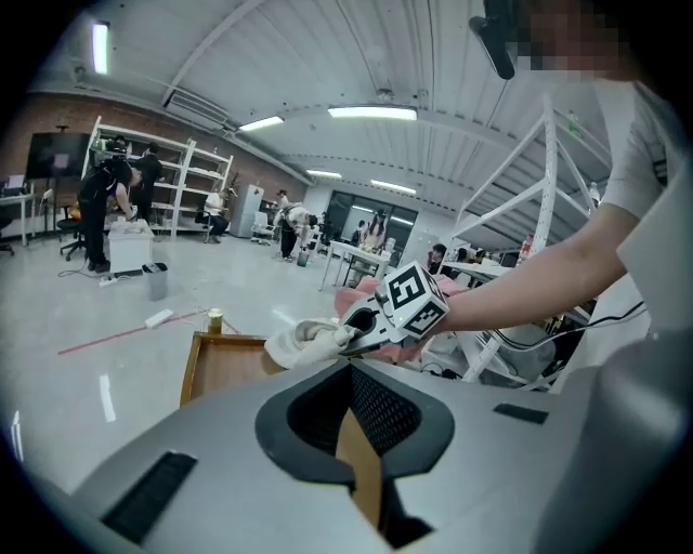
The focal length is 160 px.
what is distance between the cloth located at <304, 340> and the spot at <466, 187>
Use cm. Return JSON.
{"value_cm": 444}
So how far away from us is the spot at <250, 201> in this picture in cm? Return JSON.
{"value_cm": 388}
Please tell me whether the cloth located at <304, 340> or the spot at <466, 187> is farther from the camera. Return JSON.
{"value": "spot at <466, 187>"}
